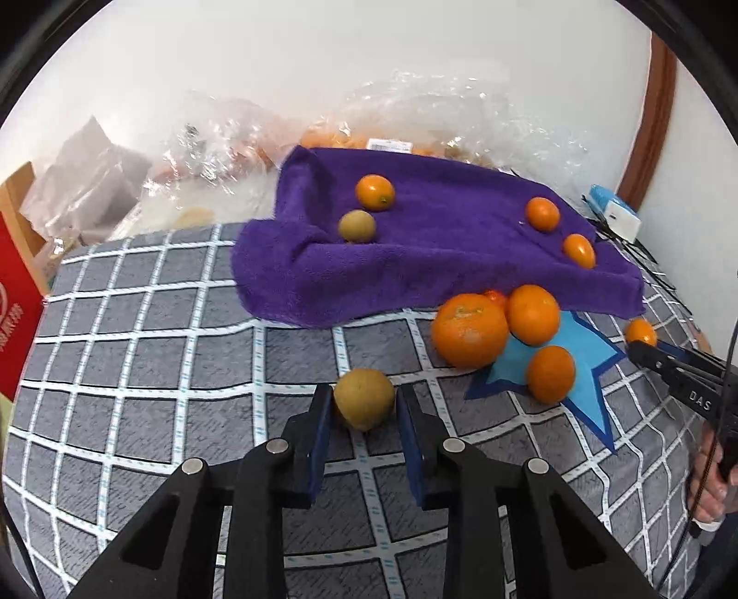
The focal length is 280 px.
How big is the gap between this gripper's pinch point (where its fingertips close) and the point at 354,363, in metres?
0.017

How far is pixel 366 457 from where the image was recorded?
0.110m

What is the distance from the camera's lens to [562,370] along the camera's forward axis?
0.121 metres

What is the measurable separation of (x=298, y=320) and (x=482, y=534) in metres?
0.124

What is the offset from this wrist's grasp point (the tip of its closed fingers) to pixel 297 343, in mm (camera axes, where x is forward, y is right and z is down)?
(13, -34, -22)

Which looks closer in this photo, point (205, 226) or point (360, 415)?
point (360, 415)

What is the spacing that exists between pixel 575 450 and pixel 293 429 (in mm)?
146

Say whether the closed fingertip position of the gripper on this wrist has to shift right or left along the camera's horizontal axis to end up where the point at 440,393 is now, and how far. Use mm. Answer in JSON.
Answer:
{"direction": "right", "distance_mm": 38}

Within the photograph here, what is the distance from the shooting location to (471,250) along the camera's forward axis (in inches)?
8.39

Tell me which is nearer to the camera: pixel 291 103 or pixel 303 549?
pixel 303 549

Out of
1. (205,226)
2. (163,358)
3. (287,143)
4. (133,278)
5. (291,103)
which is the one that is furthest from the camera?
(291,103)

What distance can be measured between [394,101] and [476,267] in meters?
0.323

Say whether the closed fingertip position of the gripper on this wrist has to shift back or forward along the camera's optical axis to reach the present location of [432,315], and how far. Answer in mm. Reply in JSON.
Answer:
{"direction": "forward", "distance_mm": 38}

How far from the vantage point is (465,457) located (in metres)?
0.069

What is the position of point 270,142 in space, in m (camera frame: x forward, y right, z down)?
(0.254, -0.103, -0.194)

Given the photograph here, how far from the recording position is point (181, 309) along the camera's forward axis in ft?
0.488

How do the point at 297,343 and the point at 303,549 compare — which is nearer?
the point at 303,549

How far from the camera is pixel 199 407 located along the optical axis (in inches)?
4.47

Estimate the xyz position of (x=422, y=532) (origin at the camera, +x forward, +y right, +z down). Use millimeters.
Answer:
(88, 23, 84)

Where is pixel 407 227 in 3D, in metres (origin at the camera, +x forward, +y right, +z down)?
(0.221, 0.035, -0.075)

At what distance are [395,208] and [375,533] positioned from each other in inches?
9.50

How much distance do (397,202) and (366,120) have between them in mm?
179

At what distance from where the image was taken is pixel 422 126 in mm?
337

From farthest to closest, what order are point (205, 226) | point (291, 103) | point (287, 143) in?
point (291, 103) → point (287, 143) → point (205, 226)

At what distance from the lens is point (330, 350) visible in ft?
0.474

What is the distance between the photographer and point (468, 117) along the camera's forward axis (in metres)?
0.338

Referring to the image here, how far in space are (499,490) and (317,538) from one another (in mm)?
68
